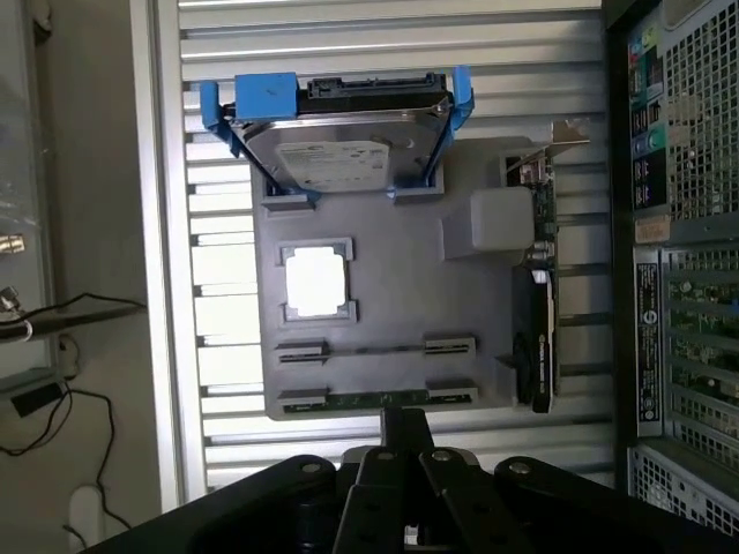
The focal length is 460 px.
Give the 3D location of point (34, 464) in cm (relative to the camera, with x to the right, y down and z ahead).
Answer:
(-93.6, 51.0, 125.7)

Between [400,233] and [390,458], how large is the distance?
0.822 feet

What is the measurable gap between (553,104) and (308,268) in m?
0.229

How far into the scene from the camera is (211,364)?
0.357 metres

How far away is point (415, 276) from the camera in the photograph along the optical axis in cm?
34.6

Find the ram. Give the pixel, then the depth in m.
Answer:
[370, 397], 0.345 m

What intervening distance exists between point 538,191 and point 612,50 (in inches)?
5.73

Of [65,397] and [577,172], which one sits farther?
[65,397]

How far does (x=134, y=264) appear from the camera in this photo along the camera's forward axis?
119.1cm

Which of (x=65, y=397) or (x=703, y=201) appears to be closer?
(x=703, y=201)

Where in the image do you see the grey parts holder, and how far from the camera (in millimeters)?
(398,289), 346 millimeters

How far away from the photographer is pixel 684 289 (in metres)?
0.311

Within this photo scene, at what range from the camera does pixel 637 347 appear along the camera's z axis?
338mm

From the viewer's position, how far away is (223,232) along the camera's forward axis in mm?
355

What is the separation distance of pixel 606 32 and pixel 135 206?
45.73 inches

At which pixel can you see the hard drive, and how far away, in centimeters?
(335,151), 24.0 centimeters

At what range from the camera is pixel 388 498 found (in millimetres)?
87

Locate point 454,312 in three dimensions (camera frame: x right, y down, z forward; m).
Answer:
(0.065, 0.023, 0.346)

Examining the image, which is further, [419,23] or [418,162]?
[419,23]

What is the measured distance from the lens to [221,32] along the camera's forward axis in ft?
1.164
